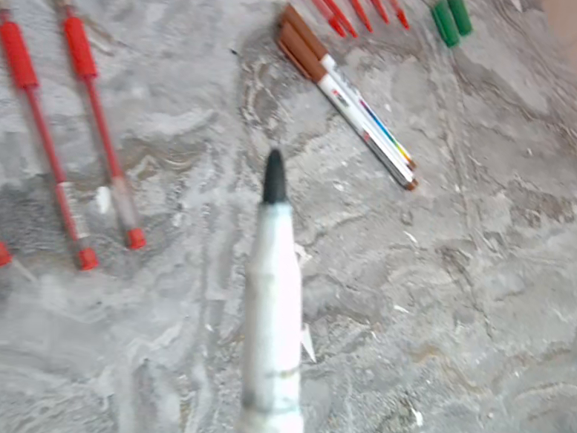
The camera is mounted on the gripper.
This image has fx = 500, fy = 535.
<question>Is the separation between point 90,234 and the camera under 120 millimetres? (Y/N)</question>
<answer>N</answer>
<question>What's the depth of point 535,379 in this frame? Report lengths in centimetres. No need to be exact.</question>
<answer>I'd estimate 40 centimetres.</answer>
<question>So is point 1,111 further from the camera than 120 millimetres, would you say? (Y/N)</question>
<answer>Y</answer>
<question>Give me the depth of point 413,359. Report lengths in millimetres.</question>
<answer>Close to 327 millimetres.</answer>
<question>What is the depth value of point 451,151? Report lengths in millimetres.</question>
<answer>It's 430 millimetres away.</answer>
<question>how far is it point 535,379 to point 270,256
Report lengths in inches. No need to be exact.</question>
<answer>Roughly 16 inches in a straight line.</answer>
